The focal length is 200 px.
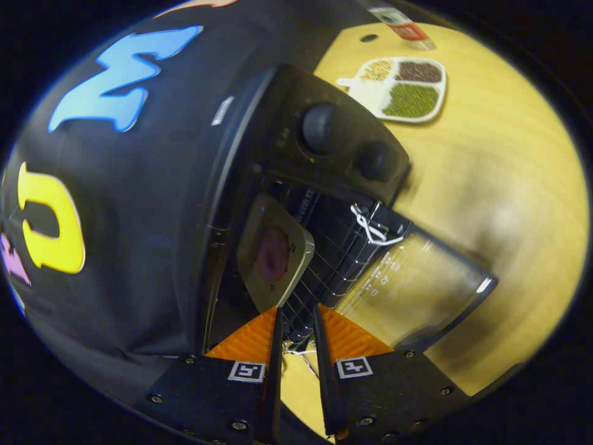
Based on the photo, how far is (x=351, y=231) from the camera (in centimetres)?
20.0

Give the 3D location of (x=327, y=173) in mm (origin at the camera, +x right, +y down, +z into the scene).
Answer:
(22, -39, 133)

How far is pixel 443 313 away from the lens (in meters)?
0.153

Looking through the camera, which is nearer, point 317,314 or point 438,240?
point 317,314

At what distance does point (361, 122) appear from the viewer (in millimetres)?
124

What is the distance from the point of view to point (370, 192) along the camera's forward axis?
0.569 feet

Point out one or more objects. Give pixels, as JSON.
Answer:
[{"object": "glass door", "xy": [419, 290]}, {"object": "wire rack", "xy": [339, 247]}, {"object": "electric oven", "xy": [290, 204]}, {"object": "square plate", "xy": [274, 259]}, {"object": "wooden table", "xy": [512, 204]}]

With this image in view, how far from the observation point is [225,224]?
0.114 meters

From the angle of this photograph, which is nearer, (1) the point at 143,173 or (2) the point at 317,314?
(2) the point at 317,314

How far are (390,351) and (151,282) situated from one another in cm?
51.6

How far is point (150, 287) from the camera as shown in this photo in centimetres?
37.1

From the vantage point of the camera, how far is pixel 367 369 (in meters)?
0.054

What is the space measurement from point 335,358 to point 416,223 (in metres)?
0.192

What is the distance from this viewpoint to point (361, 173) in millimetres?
152

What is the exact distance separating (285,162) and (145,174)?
353 mm

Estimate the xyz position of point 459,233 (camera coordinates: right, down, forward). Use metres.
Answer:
(0.174, 0.011, 0.157)

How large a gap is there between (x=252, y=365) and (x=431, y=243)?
0.211 metres

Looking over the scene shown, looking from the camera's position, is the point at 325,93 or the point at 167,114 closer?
the point at 325,93
